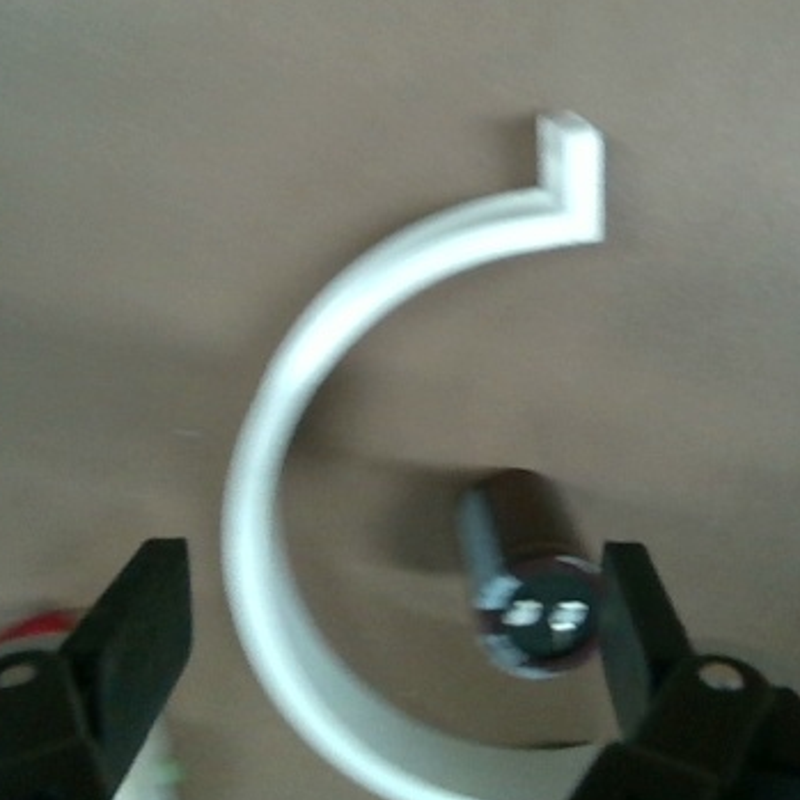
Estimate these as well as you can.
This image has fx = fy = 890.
Give a pixel on the white curved clamp, and its distance along the optical axis in inches. Return JSON. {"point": [255, 487], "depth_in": 7.8}
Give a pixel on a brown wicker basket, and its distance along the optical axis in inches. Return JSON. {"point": null, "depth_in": null}
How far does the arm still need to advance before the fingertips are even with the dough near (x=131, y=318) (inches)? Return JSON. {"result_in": null}
sideways move needed to align with the capacitor near (x=528, y=576) (inches)? Return JSON. Use signs: + is right. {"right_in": 1.0}
